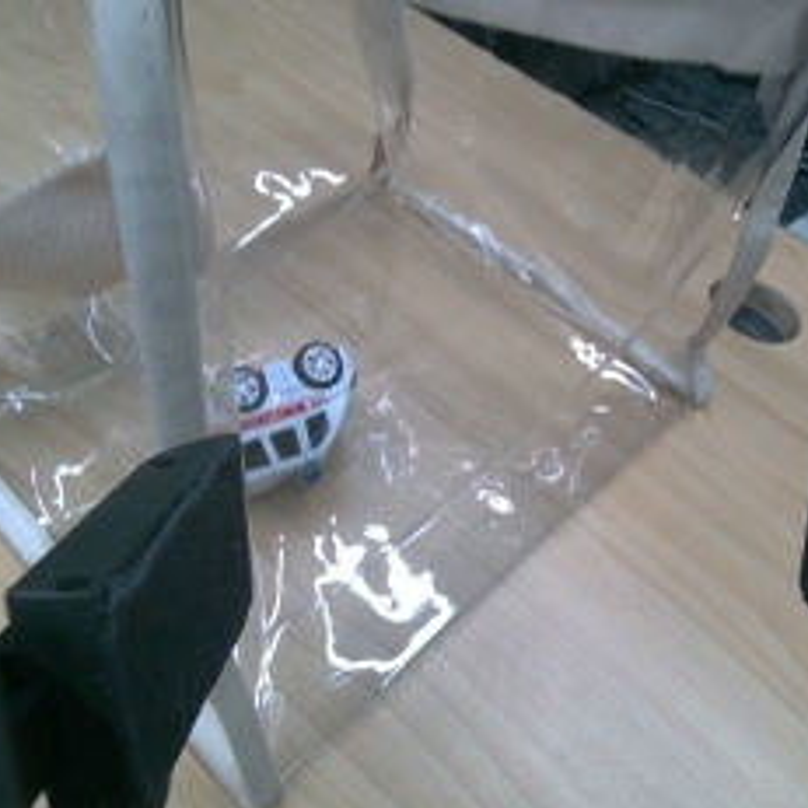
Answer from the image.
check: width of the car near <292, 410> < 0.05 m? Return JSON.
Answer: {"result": true}
